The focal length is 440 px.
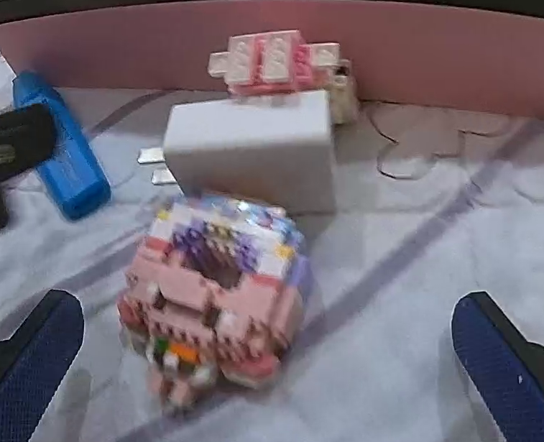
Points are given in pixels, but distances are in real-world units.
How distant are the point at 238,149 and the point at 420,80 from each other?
7.7 centimetres

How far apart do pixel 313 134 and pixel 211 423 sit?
84 mm

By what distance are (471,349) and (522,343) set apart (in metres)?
0.02

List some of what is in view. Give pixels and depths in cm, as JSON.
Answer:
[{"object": "pink brick model", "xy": [216, 297], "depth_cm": 11.3}, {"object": "white charger", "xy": [252, 149], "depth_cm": 12.2}]

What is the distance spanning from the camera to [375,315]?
12.3 cm

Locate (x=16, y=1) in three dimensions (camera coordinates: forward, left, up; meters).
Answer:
(0.162, 0.120, 0.098)

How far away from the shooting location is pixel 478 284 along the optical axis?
0.399ft

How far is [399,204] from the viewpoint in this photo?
0.14 metres

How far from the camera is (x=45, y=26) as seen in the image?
0.556 ft

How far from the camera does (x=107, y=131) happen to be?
0.18 metres

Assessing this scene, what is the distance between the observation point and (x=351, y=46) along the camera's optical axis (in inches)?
5.78

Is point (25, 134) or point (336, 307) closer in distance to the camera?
point (25, 134)

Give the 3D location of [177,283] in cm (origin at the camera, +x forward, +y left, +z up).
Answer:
(11.5, 2.5, -1.7)

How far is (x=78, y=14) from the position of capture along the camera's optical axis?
6.29 inches

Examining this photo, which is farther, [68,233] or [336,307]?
[68,233]

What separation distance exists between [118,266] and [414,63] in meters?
0.12

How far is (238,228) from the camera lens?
0.12m

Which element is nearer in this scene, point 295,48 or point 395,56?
point 295,48
